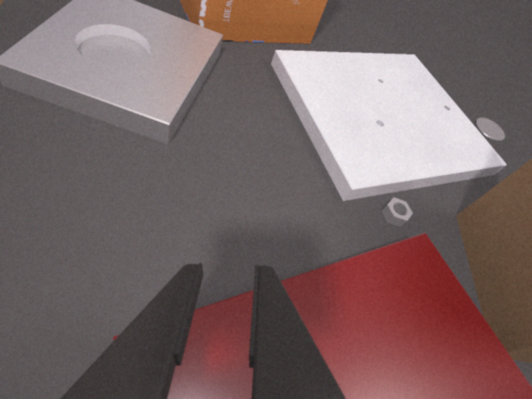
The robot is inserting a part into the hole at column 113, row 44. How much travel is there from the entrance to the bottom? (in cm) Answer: 0.6
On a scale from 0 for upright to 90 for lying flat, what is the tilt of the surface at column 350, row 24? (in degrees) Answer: 90
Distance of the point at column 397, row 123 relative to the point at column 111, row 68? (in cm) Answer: 16.8
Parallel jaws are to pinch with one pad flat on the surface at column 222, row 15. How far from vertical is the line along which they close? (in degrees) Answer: 90
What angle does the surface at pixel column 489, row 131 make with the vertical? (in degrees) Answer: 90
